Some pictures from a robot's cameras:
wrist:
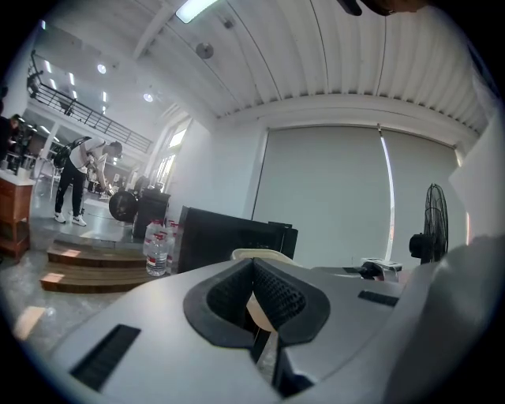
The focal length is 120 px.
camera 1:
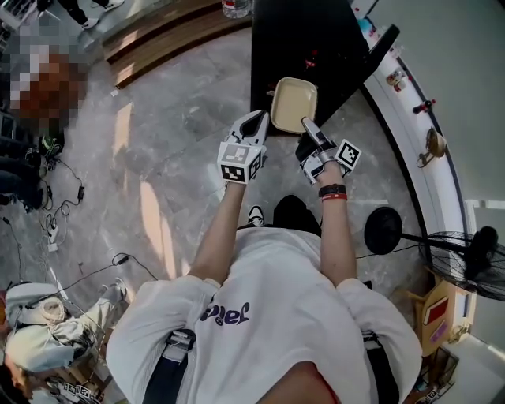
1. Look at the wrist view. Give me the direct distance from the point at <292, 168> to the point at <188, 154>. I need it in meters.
2.91
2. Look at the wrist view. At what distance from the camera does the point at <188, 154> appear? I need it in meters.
3.07
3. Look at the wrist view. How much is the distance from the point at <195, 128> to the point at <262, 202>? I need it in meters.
3.32
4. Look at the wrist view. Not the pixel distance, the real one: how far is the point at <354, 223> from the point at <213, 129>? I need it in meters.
3.57
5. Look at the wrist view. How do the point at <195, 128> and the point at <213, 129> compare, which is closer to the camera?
point at <213, 129>
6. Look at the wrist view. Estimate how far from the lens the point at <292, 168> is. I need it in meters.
1.94
